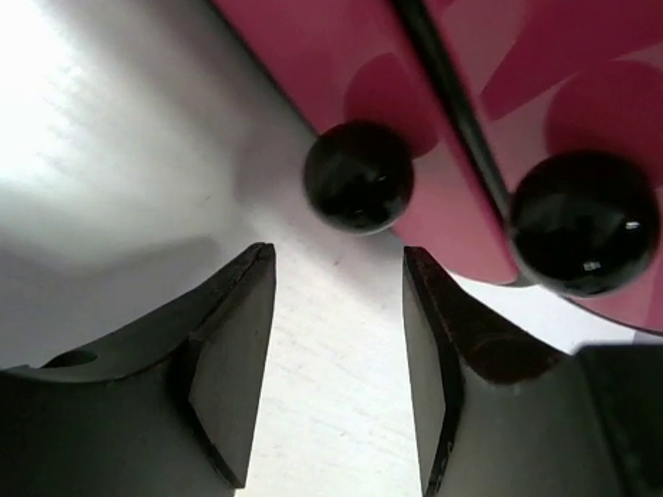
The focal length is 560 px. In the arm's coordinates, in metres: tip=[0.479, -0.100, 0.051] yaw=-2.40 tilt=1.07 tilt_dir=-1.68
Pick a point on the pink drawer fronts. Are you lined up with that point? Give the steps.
Pink drawer fronts: at (268, 3)
Going straight down, the gripper lands at: (242, 231)
Error right in the picture: about -0.016 m, ignoring height (the point only appears right of the landing spot because of the viewpoint)
Error up in the picture: about 0.064 m
Picture right, in the arm's axes = (cos(yaw), sin(yaw)) = (cos(-2.40), sin(-2.40)) = (-0.737, -0.675)
Picture up, in the arm's axes = (-sin(yaw), cos(yaw)) = (0.675, -0.737)
Move = error right * picture right + error up * picture up = -0.016 * (-0.737, -0.675) + 0.064 * (0.675, -0.737) = (0.055, -0.036) m
Goal = tip + move = (0.479, -0.100) + (0.055, -0.036) = (0.534, -0.136) m
Length of the move = sqrt(0.055^2 + (-0.036)^2) = 0.066 m
Lined up (within 0.02 m)? 0.066 >= 0.02, so no
